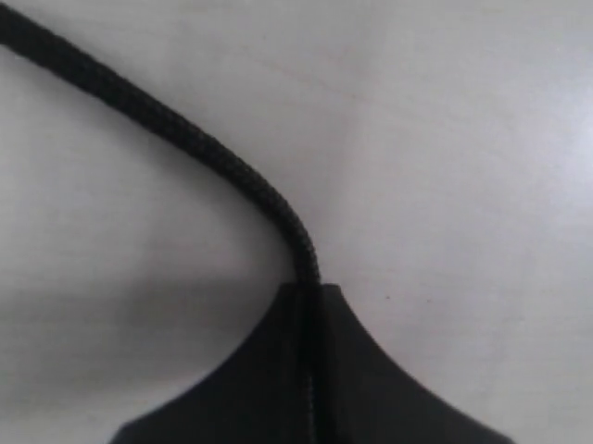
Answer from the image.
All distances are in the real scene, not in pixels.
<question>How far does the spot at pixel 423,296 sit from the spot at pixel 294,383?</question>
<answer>6.6 cm</answer>
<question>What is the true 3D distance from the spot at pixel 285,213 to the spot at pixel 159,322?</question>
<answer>3.7 cm</answer>
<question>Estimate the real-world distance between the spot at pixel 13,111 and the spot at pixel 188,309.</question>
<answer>5.3 cm</answer>
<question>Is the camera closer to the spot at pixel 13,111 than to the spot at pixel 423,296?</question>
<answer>yep</answer>
